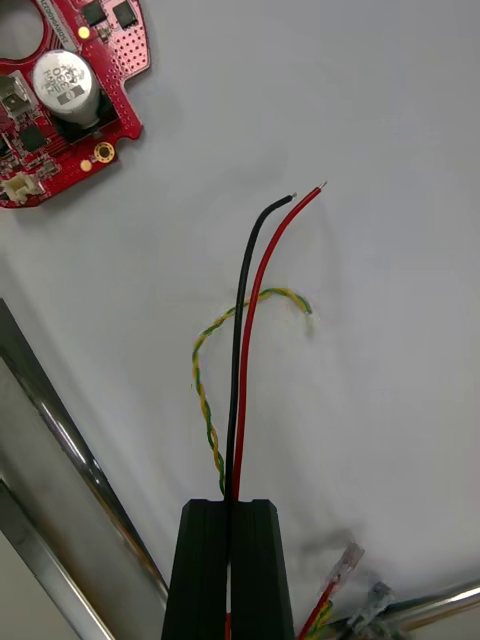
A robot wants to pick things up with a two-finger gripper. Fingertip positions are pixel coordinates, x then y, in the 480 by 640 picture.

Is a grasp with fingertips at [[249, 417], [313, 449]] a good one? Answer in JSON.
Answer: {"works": false, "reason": "finger_hits_object"}

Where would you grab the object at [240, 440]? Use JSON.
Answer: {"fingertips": [[166, 417], [305, 431]]}

